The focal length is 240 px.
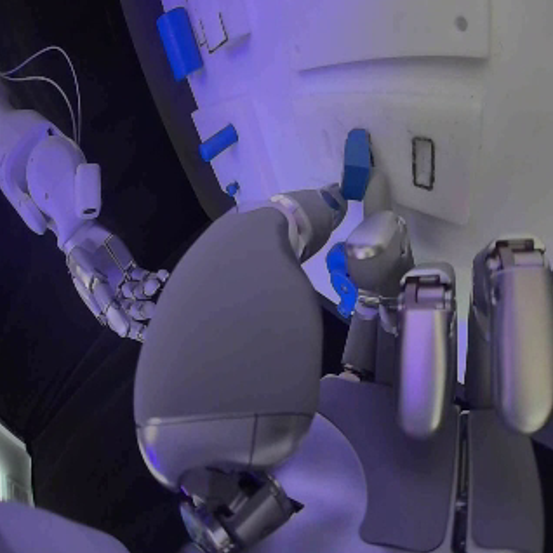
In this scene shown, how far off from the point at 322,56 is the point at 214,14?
0.094m

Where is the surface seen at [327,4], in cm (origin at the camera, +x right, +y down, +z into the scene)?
(1.8, -10.5, 8.3)

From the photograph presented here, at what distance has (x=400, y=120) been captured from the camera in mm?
93

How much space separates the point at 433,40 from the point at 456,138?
0.036 meters

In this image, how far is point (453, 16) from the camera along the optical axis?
4.8 centimetres

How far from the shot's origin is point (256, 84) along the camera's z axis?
167 mm

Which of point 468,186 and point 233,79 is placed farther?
point 233,79

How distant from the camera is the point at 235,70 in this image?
176mm

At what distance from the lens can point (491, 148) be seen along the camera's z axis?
68mm

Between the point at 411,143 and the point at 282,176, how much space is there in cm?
13.6

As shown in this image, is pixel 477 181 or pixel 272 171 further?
pixel 272 171

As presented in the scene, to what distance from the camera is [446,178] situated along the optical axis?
0.091 meters

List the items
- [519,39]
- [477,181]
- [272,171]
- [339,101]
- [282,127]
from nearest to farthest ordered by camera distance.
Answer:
[519,39] < [477,181] < [339,101] < [282,127] < [272,171]

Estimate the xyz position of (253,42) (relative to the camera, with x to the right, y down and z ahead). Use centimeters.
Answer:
(-2.5, -13.5, 14.4)

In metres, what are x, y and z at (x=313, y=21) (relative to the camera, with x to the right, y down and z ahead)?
(0.013, -0.105, 0.095)

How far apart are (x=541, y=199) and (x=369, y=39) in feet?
0.328

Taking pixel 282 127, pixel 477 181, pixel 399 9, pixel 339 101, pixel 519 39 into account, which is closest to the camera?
pixel 519 39

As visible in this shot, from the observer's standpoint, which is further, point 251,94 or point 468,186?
point 251,94

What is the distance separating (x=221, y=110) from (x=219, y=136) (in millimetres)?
28

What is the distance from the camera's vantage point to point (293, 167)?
0.641 feet

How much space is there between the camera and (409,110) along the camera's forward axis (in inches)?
3.41

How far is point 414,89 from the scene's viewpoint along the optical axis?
0.267 feet

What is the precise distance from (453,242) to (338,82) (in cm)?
10.2
